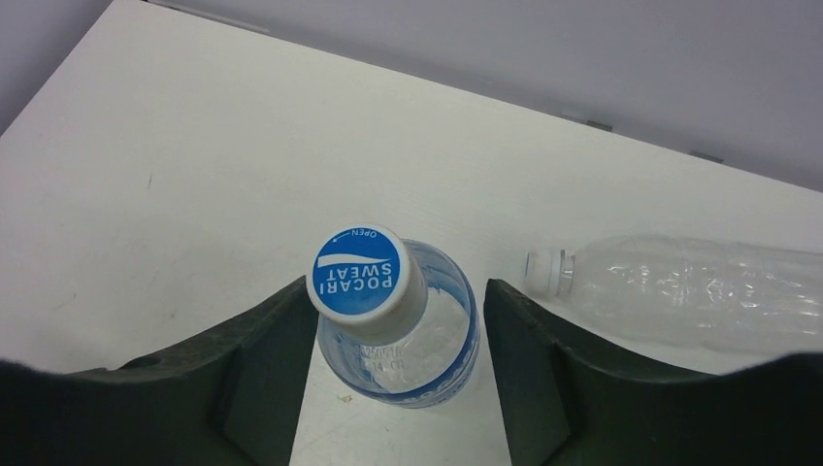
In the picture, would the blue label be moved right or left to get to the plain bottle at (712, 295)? right
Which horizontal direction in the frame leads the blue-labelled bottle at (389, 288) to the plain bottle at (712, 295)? right
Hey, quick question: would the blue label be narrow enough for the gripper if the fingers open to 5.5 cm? yes
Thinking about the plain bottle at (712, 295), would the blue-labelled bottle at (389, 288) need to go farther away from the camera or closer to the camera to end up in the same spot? farther
